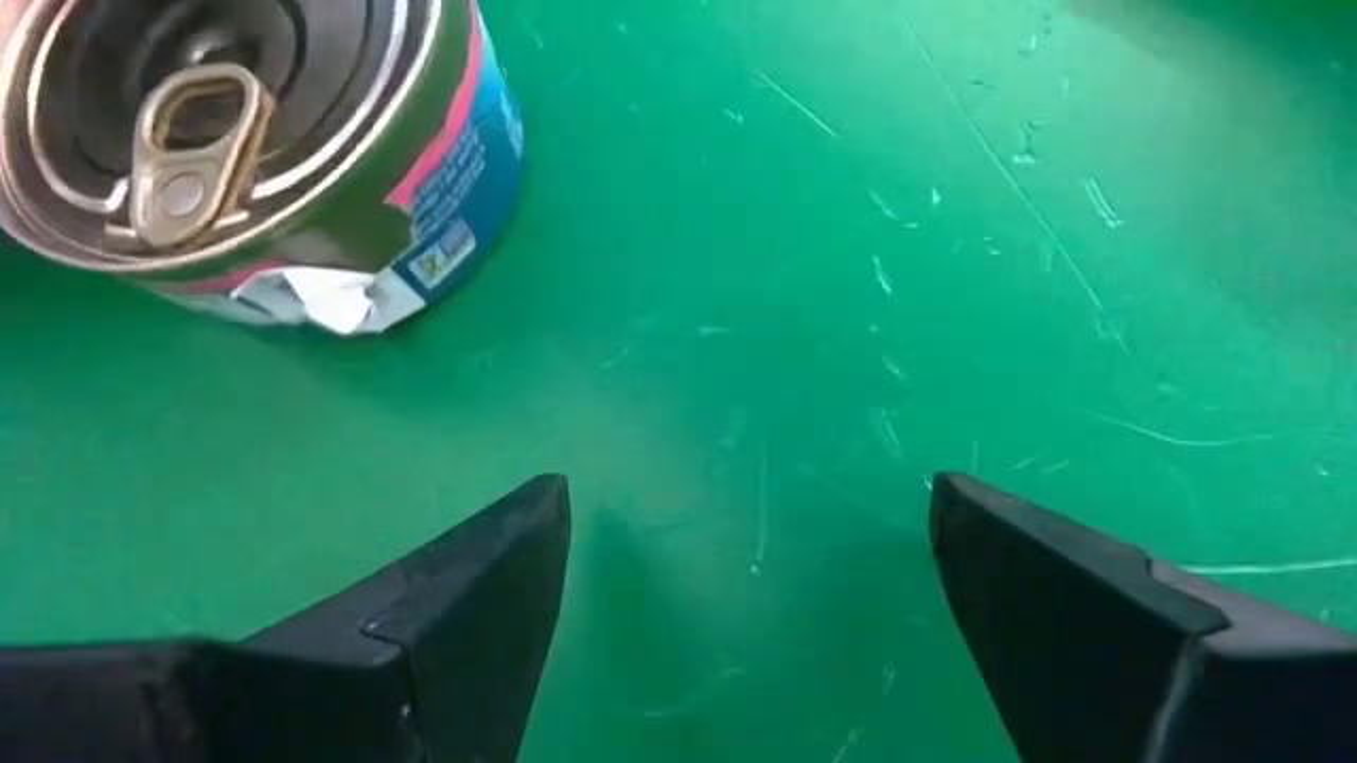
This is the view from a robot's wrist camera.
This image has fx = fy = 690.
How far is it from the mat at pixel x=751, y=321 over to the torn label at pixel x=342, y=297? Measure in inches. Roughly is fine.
approx. 3 inches
